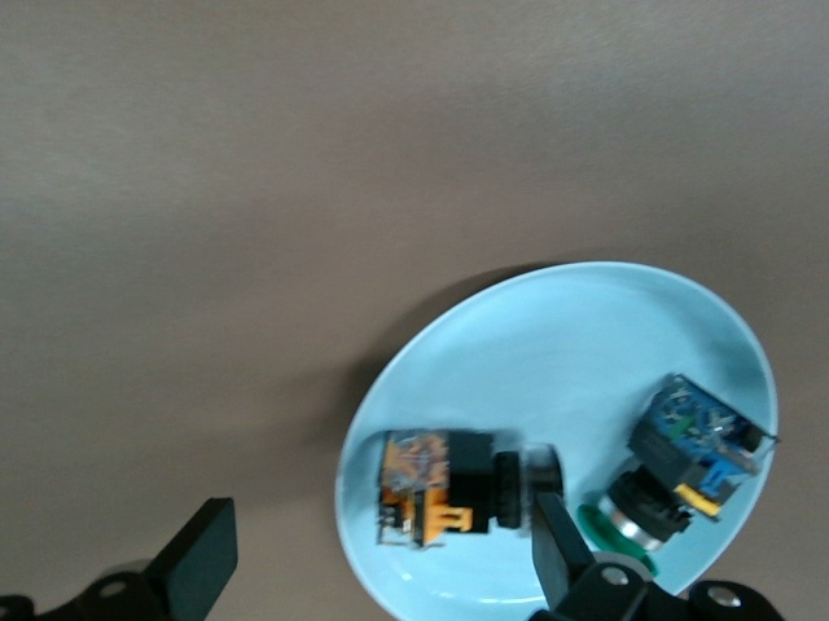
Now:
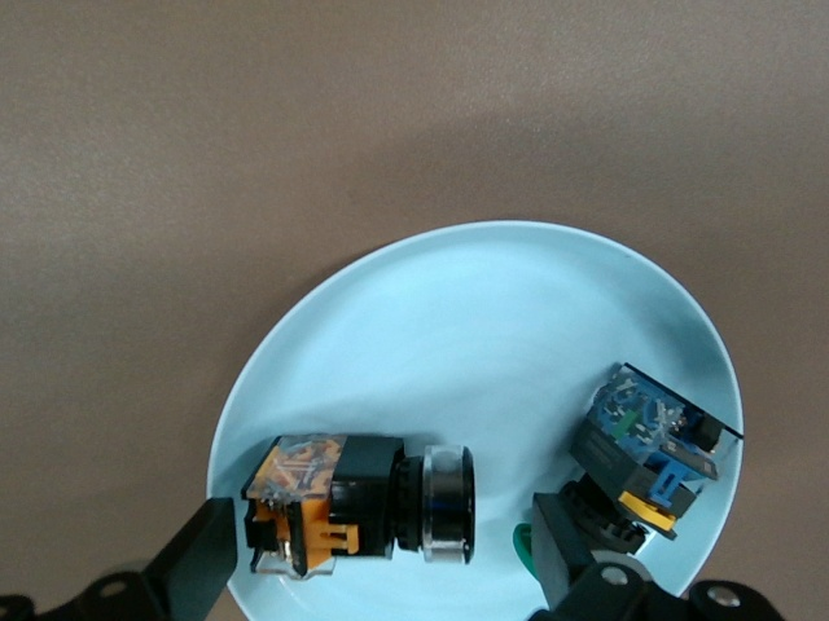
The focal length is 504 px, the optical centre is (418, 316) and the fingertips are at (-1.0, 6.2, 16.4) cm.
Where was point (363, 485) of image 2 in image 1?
[474, 477]
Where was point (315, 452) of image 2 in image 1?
[422, 445]
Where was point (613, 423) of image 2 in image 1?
[668, 426]
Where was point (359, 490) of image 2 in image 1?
[472, 481]
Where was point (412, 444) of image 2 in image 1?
[499, 439]
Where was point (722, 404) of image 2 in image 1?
[759, 410]
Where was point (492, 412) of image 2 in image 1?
[565, 412]
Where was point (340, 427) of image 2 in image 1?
[438, 424]
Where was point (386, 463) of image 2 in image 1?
[489, 458]
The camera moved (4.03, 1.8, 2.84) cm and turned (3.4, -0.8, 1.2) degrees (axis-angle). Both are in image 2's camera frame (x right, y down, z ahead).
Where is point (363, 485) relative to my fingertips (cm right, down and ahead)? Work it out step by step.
Same point in image 1: (474, 477)
Lens distortion: small
With the camera's turn undone = (474, 477) rotated by (-3.4, 0.8, -1.2) degrees = (486, 510)
Shift in x = 486 - 363 = 123 px
Pixels from centre = 486 - 418 = 68 px
Depth = (focal length * move right - pixels from centre * move ahead) / shift = (504 * 4.03 - 68 * 2.84) / 123 = (2031.12 - 193.12) / 123 = 1838 / 123 = 14.9 cm
Right of the camera = (x - centre x) * depth / focal length = (363 - 418) * 14.9 / 504 = -1.6 cm
Down from the camera = (y - centre y) * depth / focal length = (485 - 316) * 14.9 / 504 = 5.0 cm
From the fingertips = (right, down, depth) - fingertips = (-1.6, 5.0, 14.9) - (-1.0, 6.2, 16.4) = (-0.6, -1.2, -1.5) cm
Between the fingers? maybe
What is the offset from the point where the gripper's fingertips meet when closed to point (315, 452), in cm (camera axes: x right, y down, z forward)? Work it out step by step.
Same point in image 1: (422, 445)
Lens distortion: small
With the camera's turn undone = (422, 445) rotated by (-3.4, 0.8, -1.2) degrees = (432, 477)
Shift in x = 432 - 315 = 117 px
Pixels from centre = 432 - 418 = 14 px
Depth = (focal length * move right - pixels from centre * move ahead) / shift = (504 * 4.03 - 14 * 2.84) / 117 = (2031.12 - 39.76) / 117 = 1991.36 / 117 = 17.0 cm
Right of the camera = (x - centre x) * depth / focal length = (315 - 418) * 17.0 / 504 = -3.5 cm
Down from the camera = (y - centre y) * depth / focal length = (452 - 316) * 17.0 / 504 = 4.6 cm
From the fingertips = (right, down, depth) - fingertips = (-3.5, 4.6, 17.0) - (-1.0, 6.2, 16.4) = (-2.5, -1.6, 0.6) cm
Between the fingers? maybe
